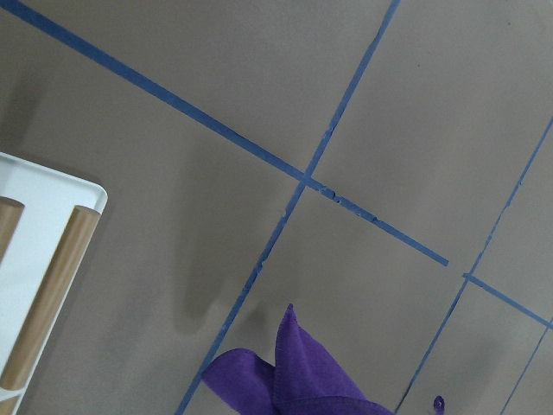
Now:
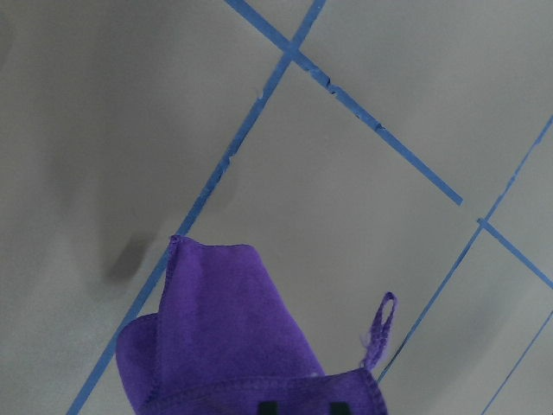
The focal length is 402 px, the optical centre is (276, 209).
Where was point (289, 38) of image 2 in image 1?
[303, 171]
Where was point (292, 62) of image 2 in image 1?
[306, 187]
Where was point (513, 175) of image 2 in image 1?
[490, 235]
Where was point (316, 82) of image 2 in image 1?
[325, 197]
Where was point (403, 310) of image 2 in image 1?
[407, 358]
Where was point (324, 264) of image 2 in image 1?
[339, 331]
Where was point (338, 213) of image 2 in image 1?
[348, 288]
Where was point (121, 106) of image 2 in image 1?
[186, 240]
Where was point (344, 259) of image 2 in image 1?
[355, 324]
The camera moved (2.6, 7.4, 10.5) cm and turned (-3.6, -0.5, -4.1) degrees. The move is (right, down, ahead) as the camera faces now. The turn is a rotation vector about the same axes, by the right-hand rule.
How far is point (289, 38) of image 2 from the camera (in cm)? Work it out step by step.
Same point in image 1: (303, 171)
Lens distortion: small
Without the rotation = (303, 171) rotated by (3.6, 0.5, 4.1) degrees = (310, 147)
Parallax in y = 147 - 38 = 109 px
Pixels from centre = 147 - 209 = -62 px
Depth = (focal length × move down - pixels from centre × move ahead) / parallax = (402 × 7.4 - (-62) × 10.5) / 109 = (2974.8 - (-651)) / 109 = 3625.8 / 109 = 33.3 cm
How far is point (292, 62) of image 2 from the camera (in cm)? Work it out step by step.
Same point in image 1: (306, 187)
Lens distortion: small
Without the rotation = (306, 187) rotated by (3.6, 0.5, 4.1) degrees = (312, 164)
Parallax in y = 164 - 62 = 102 px
Pixels from centre = 164 - 209 = -45 px
Depth = (focal length × move down - pixels from centre × move ahead) / parallax = (402 × 7.4 - (-45) × 10.5) / 102 = (2974.8 - (-472.5)) / 102 = 3447.3 / 102 = 33.8 cm
